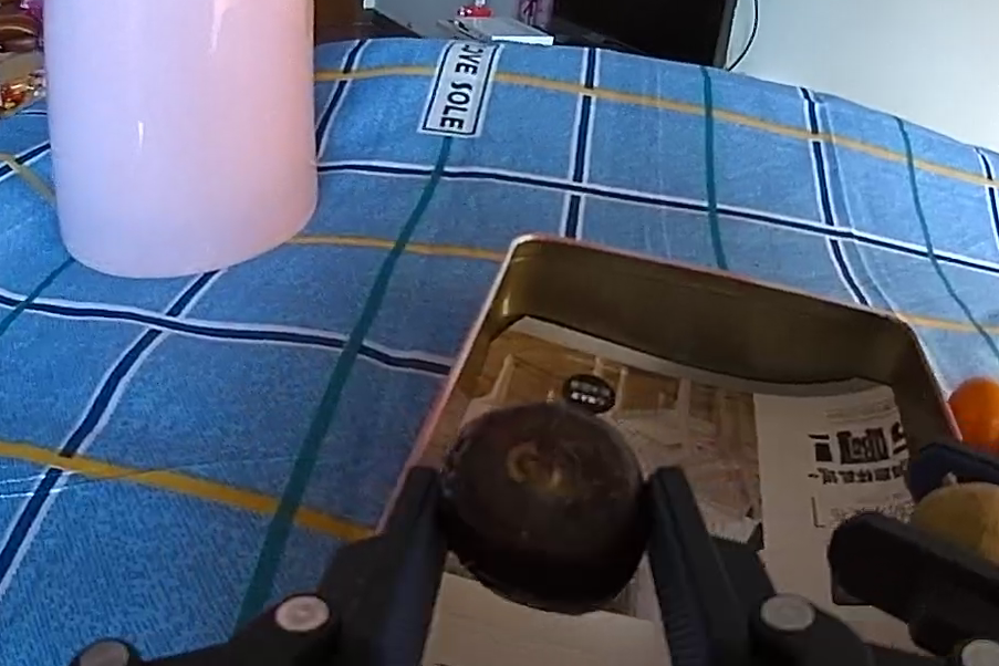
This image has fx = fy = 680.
<question>Find the blue checked desk and give the pixel. (Use "n/a" if it's out of view.)</question>
<answer>column 123, row 378</answer>
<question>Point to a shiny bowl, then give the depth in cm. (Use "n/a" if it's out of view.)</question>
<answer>n/a</answer>
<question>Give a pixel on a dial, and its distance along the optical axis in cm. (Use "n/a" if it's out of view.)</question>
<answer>n/a</answer>
